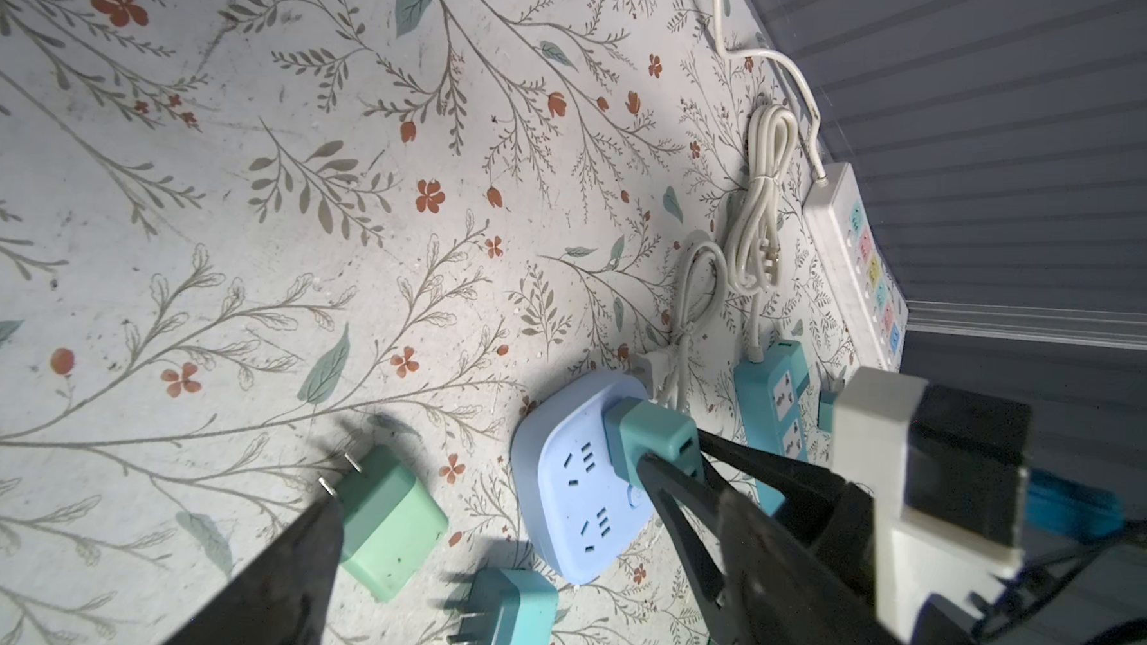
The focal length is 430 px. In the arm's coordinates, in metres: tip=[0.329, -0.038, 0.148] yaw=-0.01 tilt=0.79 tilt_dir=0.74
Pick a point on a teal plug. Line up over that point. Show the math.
Teal plug: pixel (514, 599)
Where the gripper would land: (353, 398)
Offset right in the image ≈ 0.076 m
Offset up in the image ≈ -0.103 m
Image right, in the arm's axes = (cos(yaw), sin(yaw)) = (cos(-0.01), sin(-0.01)) = (1.000, -0.010)
Image up, in the arm's axes = (-sin(yaw), cos(yaw)) = (0.010, 1.000)
Move = offset right × image right + offset up × image up = 0.076 × (1.000, -0.010) + (-0.103) × (0.010, 1.000) = (0.075, -0.104) m
Goal = tip + move = (0.329, -0.038) + (0.075, -0.104) = (0.404, -0.142) m
Distance to move = √(0.075² + (-0.104)²) = 0.128 m
Lined up to begin with (within 0.02 m)? 0.128 ≥ 0.02, so no
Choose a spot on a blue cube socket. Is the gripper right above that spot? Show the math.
Blue cube socket: pixel (771, 382)
Where the gripper would land: (353, 398)
Offset right in the image ≈ 0.347 m
Offset up in the image ≈ -0.030 m (measured in the arm's xy plane; from this camera angle, the point appears above the landing spot)
Image right, in the arm's axes = (cos(yaw), sin(yaw)) = (cos(-0.01), sin(-0.01)) = (1.000, -0.010)
Image up, in the arm's axes = (-sin(yaw), cos(yaw)) = (0.010, 1.000)
Move = offset right × image right + offset up × image up = 0.347 × (1.000, -0.010) + (-0.030) × (0.010, 1.000) = (0.347, -0.033) m
Goal = tip + move = (0.329, -0.038) + (0.347, -0.033) = (0.676, -0.071) m
Distance to move = √(0.347² + (-0.033)²) = 0.349 m
Lined up (within 0.02 m)? 0.349 ≥ 0.02, so no
